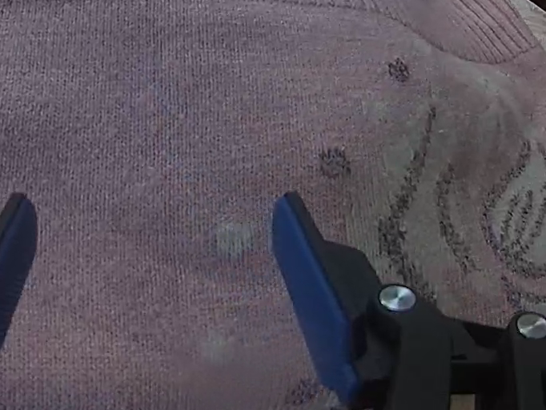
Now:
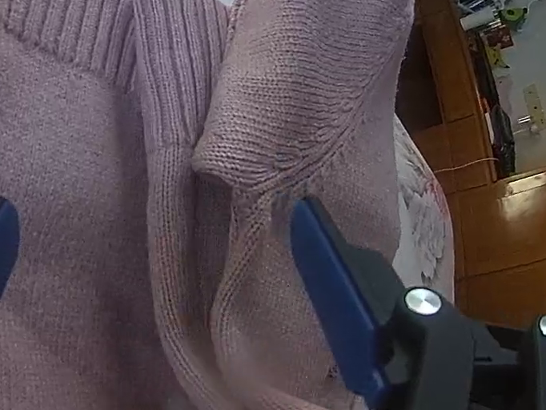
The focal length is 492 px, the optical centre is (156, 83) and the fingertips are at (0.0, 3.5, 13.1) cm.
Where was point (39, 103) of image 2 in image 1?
out of view
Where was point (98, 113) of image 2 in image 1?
[26, 37]
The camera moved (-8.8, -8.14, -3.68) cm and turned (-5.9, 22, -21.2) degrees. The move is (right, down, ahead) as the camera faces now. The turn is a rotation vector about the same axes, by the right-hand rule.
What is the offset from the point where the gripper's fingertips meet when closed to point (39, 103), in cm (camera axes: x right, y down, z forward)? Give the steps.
Same point in image 1: out of view, so can't triangulate
Depth ~ 17.6 cm
Right of the camera = (x - centre x) * depth / focal length = (39 - 156) * 17.6 / 492 = -4.2 cm
Down from the camera = (y - centre y) * depth / focal length = (103 - 83) * 17.6 / 492 = 0.7 cm
From the fingertips = (right, down, depth) - fingertips = (-4.2, 0.7, 17.6) - (0.0, 3.5, 13.1) = (-4.2, -2.8, 4.5) cm
Between the fingers? no
